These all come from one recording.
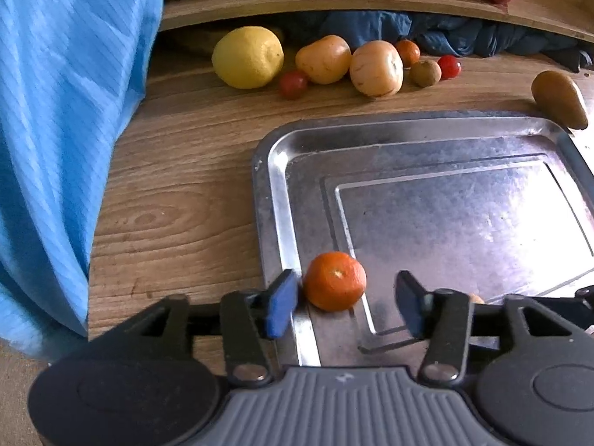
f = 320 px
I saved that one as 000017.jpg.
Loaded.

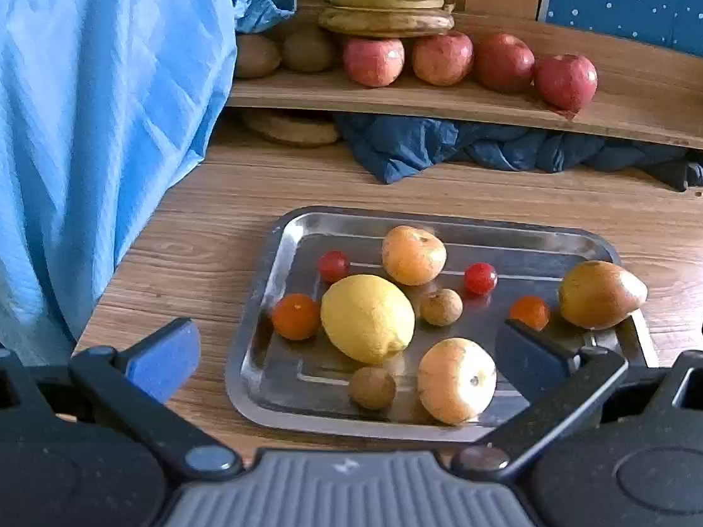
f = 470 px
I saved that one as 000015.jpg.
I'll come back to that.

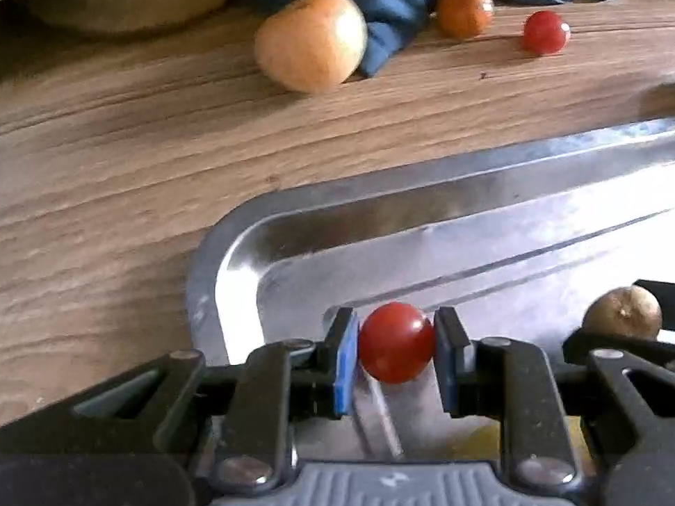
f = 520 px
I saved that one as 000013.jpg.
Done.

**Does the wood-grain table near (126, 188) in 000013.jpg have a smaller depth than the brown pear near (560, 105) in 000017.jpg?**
Yep.

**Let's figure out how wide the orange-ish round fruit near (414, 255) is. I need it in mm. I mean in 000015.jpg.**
49 millimeters.

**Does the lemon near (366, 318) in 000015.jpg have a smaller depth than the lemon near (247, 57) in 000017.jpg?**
Nope.

